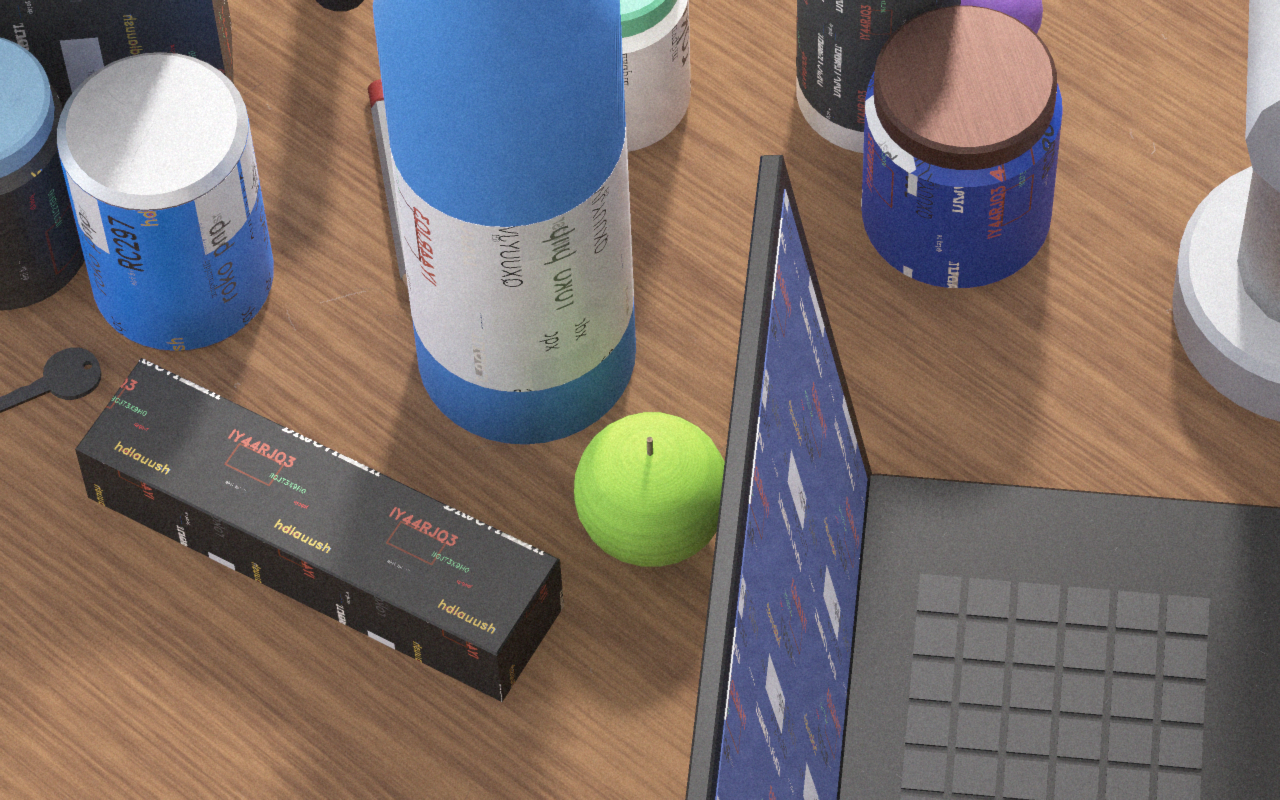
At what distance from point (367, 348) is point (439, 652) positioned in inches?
6.02

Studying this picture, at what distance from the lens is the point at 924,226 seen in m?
1.687

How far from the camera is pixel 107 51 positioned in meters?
1.720

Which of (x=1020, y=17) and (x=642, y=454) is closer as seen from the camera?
(x=642, y=454)

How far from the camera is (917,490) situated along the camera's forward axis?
1663 millimetres

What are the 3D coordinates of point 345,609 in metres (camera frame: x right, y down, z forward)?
(-0.113, 0.080, 1.639)

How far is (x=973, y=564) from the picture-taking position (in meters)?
1.646

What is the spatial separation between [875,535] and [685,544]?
0.077 metres

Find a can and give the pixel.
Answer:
(167,200)

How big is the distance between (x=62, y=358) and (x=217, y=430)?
0.317ft

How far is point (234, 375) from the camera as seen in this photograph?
5.619 feet

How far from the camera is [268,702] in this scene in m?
1.635

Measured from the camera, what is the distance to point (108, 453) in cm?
164.9

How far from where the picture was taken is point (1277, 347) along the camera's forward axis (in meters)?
1.667

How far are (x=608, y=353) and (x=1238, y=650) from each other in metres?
0.269

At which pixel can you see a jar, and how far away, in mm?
(961,147), 1643 mm

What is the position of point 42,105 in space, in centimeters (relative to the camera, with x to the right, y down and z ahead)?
(-23.2, -11.4, 165.5)

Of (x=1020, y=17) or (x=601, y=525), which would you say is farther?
(x=1020, y=17)
